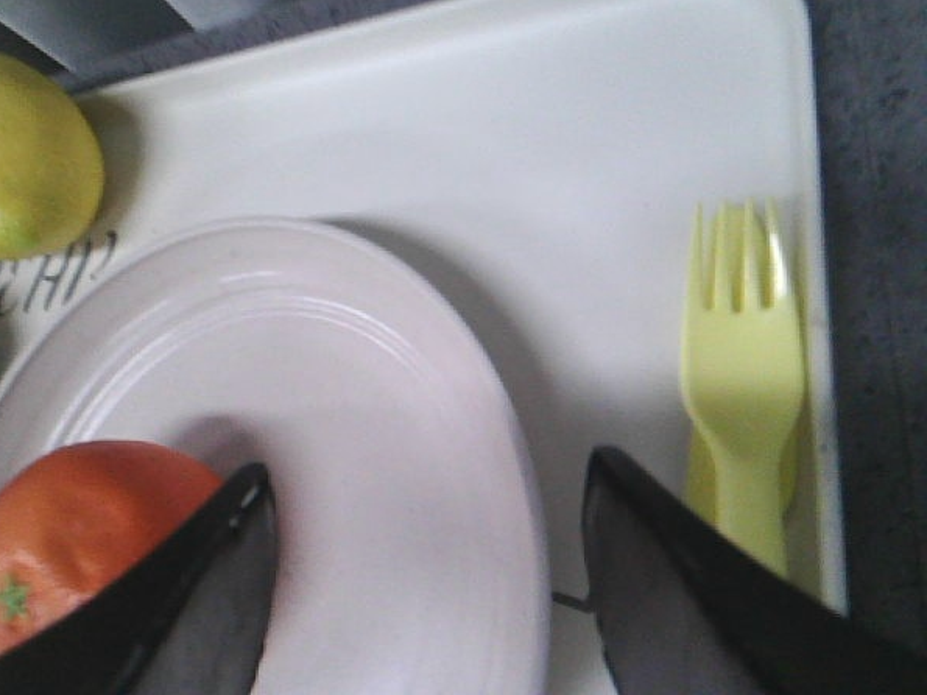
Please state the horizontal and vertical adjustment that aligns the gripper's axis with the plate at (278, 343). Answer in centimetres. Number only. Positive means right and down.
(-4.7, 2.1)
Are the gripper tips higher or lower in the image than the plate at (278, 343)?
lower
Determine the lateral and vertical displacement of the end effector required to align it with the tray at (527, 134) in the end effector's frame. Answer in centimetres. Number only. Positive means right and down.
(2.5, -4.0)
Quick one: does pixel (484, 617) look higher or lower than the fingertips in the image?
lower
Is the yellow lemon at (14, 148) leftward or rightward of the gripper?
left
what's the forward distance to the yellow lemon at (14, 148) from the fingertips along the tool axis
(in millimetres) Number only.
148
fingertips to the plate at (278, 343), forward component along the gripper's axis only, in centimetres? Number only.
11.3
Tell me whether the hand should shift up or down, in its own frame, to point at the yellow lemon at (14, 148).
up
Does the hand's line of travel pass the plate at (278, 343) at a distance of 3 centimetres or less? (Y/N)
N
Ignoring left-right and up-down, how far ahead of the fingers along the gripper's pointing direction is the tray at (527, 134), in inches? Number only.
4.7
